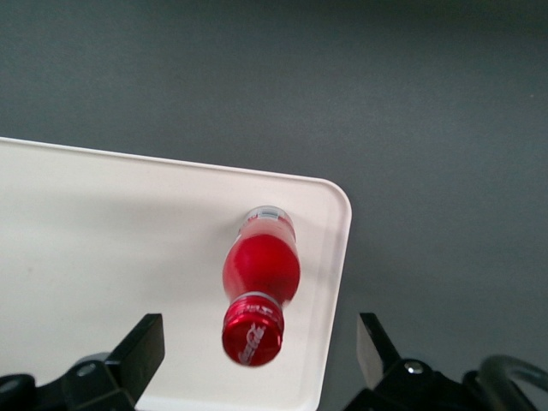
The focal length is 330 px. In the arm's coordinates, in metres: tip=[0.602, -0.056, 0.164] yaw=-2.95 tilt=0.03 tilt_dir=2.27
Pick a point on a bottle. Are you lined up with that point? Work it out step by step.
Bottle: pixel (259, 272)
Going straight down, the gripper lands at: (257, 319)
Gap right in the picture ≈ 0.000 m
Gap up in the picture ≈ 0.013 m
Picture right, in the arm's axes = (cos(yaw), sin(yaw)) = (cos(-2.95), sin(-2.95)) = (-0.982, -0.190)
Picture up, in the arm's axes = (-sin(yaw), cos(yaw)) = (0.190, -0.982)
Move = gap right × picture right + gap up × picture up = 0.000 × (-0.982, -0.190) + 0.013 × (0.190, -0.982) = (0.002, -0.013) m
New position = tip + move = (0.602, -0.056) + (0.002, -0.013) = (0.604, -0.069) m
Length of the move = √(0.002² + (-0.013)²) = 0.013 m
Lined up (within 0.02 m)? 0.013 < 0.02, so yes
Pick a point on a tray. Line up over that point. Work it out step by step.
Tray: pixel (103, 223)
Going straight down, the gripper lands at: (257, 319)
Gap right in the picture ≈ -0.160 m
Gap up in the picture ≈ 0.013 m
Picture right, in the arm's axes = (cos(yaw), sin(yaw)) = (cos(-2.95), sin(-2.95)) = (-0.982, -0.190)
Picture up, in the arm's axes = (-sin(yaw), cos(yaw)) = (0.190, -0.982)
Move = gap right × picture right + gap up × picture up = -0.160 × (-0.982, -0.190) + 0.013 × (0.190, -0.982) = (0.160, 0.018) m
New position = tip + move = (0.602, -0.056) + (0.160, 0.018) = (0.762, -0.038) m
Length of the move = √(0.160² + 0.018²) = 0.161 m
Lined up already (within 0.02 m)? 0.161 ≥ 0.02, so no
